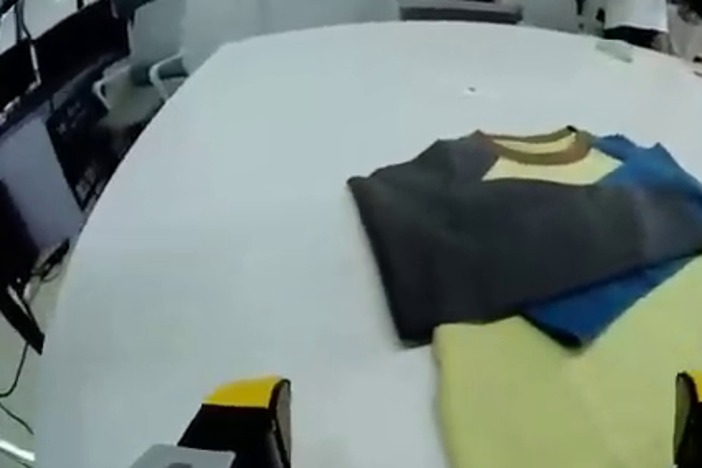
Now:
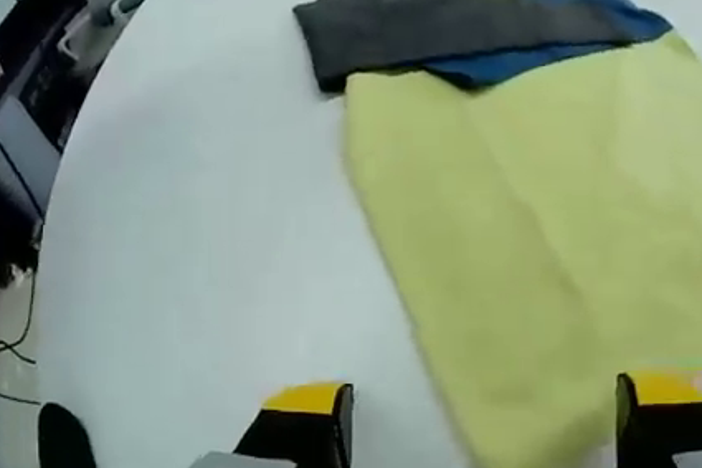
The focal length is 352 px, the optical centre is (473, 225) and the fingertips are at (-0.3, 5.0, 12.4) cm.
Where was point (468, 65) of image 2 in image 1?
[567, 309]
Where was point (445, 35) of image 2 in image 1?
[536, 265]
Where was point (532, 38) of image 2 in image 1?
[625, 262]
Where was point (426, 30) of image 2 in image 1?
[515, 256]
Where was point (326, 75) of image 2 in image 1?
[408, 323]
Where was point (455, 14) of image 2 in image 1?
[540, 227]
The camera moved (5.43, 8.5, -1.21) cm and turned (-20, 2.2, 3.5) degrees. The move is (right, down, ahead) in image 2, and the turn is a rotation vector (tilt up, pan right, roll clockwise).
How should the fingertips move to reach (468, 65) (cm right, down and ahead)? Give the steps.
Same point in image 1: (567, 309)
Lens distortion: too large to triangulate
Depth: about 22.4 cm
Right of the camera: about -0.4 cm
Down from the camera: about -11.0 cm
From the fingertips = (right, down, depth) - fingertips = (-0.4, -11.0, 22.4) - (-0.3, 5.0, 12.4) = (-0.1, -16.0, 10.0) cm
Between the fingers? no
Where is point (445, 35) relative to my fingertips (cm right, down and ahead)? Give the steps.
Same point in image 1: (536, 265)
Lens distortion: too large to triangulate
Depth: about 23.5 cm
Right of the camera: about -2.2 cm
Down from the camera: about -14.2 cm
From the fingertips = (right, down, depth) - fingertips = (-2.2, -14.2, 23.5) - (-0.3, 5.0, 12.4) = (-1.9, -19.2, 11.1) cm
Between the fingers? no
